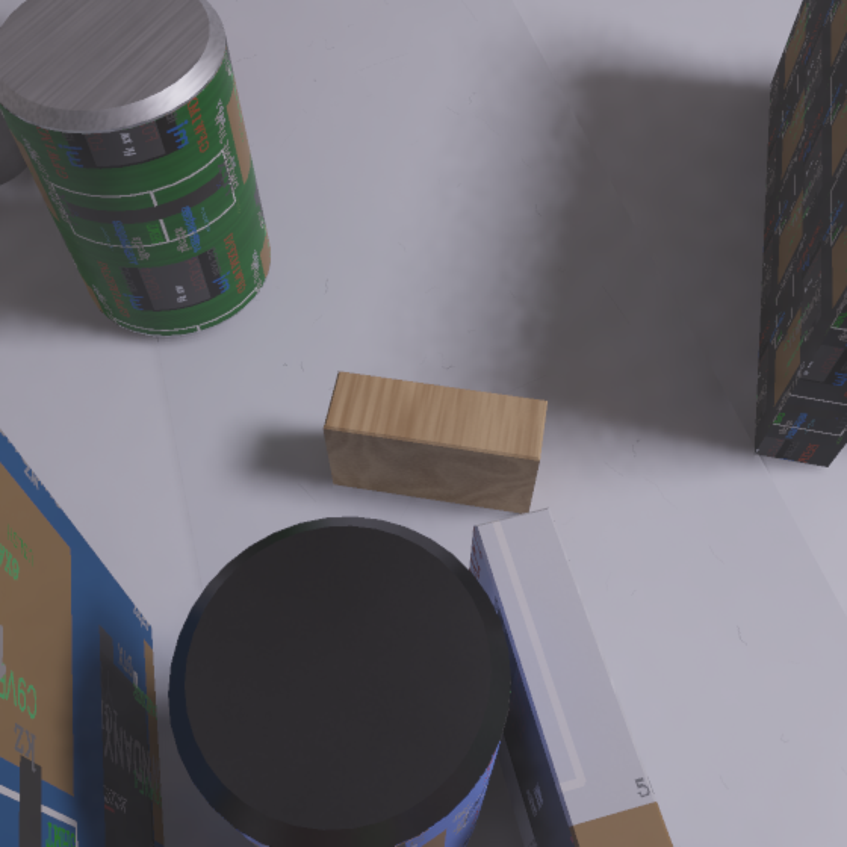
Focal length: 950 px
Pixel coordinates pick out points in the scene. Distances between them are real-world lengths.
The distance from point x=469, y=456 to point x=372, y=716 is 0.14 metres.
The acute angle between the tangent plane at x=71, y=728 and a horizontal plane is 90°.
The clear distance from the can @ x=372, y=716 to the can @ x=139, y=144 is 0.15 metres.
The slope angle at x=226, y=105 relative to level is 90°.
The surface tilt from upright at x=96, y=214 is 0°.
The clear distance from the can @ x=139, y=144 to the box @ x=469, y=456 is 0.07 metres.
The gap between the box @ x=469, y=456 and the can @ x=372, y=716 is 0.06 metres.
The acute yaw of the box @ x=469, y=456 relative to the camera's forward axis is 80°.
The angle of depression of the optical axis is 59°.
